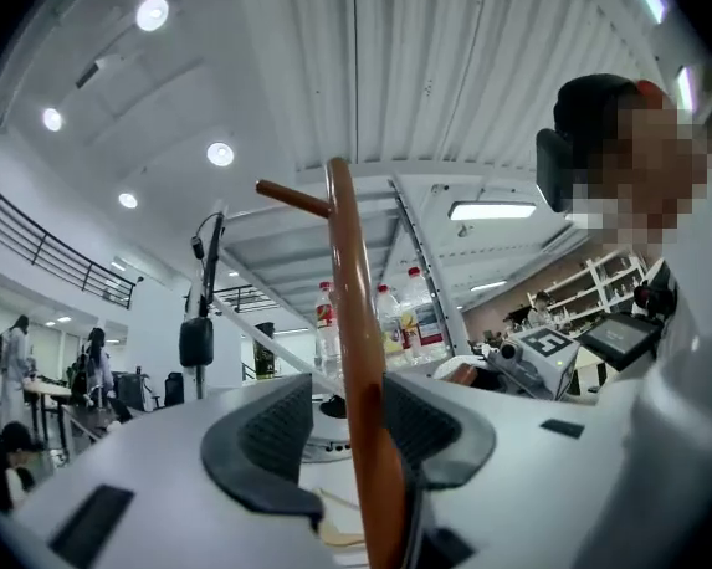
Depth check: which is nearer the camera, pixel (x=411, y=188) or the spot at (x=199, y=333)? Answer in a sentence. Depth-wise, of pixel (x=411, y=188) and the spot at (x=199, y=333), the nearer is the spot at (x=199, y=333).
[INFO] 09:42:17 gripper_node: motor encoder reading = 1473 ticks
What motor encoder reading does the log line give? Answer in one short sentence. The motor encoder reading is 1473 ticks.
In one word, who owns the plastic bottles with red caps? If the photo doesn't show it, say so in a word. Unknown
Pixel (x=444, y=150) or pixel (x=275, y=241): which one is farther away from the camera? Answer in a sentence. Of pixel (x=444, y=150) and pixel (x=275, y=241), the one with the larger depth is pixel (x=444, y=150).
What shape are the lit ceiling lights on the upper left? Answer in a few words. Round, like discs
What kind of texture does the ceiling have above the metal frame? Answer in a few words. Ridged, corrugated panels
